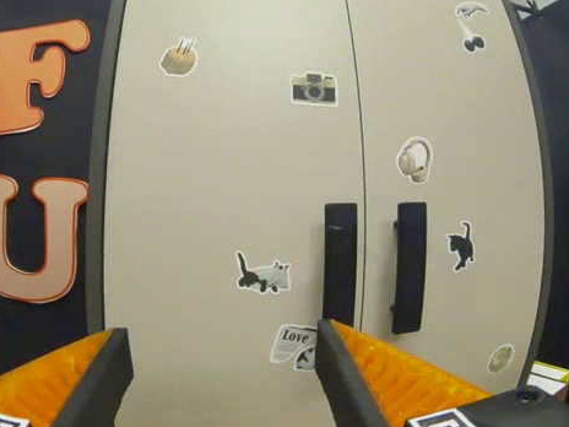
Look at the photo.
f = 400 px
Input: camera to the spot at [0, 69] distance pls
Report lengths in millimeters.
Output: Approximately 689 millimeters
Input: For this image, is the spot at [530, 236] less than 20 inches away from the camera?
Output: Yes
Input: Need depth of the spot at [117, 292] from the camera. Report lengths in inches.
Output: Approximately 13.6 inches
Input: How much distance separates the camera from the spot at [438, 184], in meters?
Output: Approximately 0.385 meters
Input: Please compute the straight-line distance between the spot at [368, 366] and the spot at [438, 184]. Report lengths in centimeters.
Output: Approximately 30.7 centimeters
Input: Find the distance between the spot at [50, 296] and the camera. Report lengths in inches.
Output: Approximately 29.0 inches
